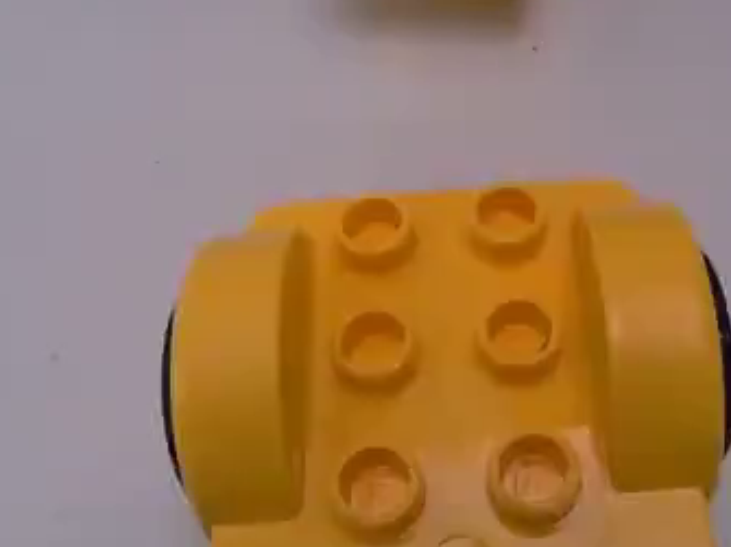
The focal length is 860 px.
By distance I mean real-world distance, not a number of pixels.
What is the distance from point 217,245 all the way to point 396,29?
0.234ft

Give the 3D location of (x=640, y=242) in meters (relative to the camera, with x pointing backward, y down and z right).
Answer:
(-0.087, -0.003, 0.029)

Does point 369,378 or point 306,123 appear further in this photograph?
point 306,123

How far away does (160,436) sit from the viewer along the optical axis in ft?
0.40

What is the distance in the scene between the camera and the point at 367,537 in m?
0.08

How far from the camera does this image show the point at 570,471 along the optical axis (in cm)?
8.1

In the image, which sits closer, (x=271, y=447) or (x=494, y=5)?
(x=271, y=447)

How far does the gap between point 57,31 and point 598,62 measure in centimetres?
9.8

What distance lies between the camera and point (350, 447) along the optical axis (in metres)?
0.09

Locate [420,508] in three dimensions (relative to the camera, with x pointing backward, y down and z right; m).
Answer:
(-0.083, 0.023, 0.005)

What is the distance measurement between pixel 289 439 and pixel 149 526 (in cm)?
3.8

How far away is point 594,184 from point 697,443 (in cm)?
3.6

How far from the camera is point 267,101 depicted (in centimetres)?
14.9

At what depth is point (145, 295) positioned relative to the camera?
0.13 m

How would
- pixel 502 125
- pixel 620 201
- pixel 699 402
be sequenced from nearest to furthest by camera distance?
1. pixel 699 402
2. pixel 620 201
3. pixel 502 125

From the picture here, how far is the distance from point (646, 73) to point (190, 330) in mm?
92

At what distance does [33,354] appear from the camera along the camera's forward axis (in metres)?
0.13

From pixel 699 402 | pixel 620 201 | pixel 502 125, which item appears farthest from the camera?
pixel 502 125

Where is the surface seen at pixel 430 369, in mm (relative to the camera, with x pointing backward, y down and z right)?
(-92, 10, 7)

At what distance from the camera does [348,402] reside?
0.09m

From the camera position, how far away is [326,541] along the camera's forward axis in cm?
8.4

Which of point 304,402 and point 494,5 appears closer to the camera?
point 304,402
